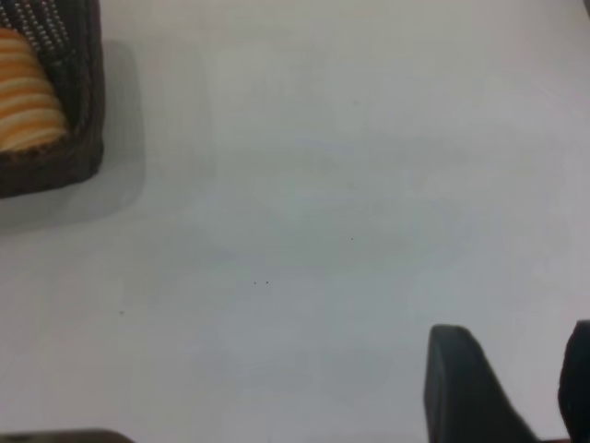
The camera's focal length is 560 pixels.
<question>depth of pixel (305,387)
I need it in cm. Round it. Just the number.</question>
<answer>41</answer>
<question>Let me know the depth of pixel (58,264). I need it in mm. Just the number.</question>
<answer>457</answer>
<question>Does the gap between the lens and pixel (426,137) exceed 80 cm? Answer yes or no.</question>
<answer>no</answer>
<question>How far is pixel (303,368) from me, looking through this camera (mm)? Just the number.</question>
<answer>413</answer>
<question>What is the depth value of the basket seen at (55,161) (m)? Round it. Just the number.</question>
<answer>0.40</answer>
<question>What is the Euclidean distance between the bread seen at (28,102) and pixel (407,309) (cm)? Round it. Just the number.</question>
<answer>34</answer>
